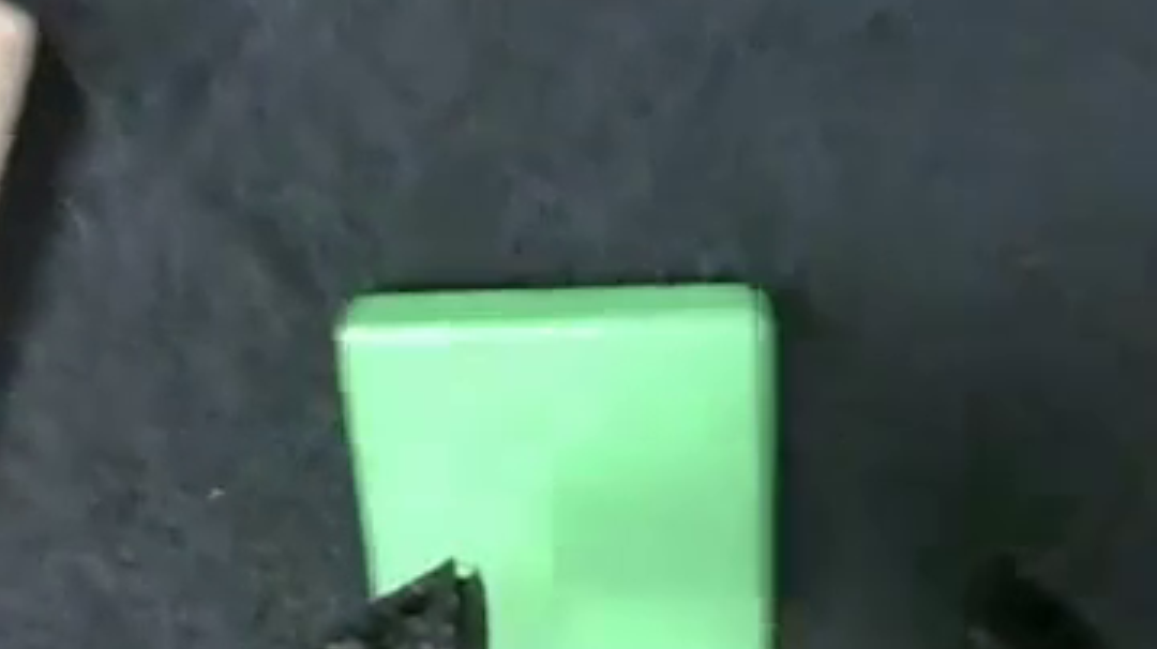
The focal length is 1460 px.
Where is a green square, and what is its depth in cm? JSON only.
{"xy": [557, 441], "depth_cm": 12.8}
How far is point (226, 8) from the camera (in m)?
0.120
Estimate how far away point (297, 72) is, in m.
0.122
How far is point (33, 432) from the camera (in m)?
0.138
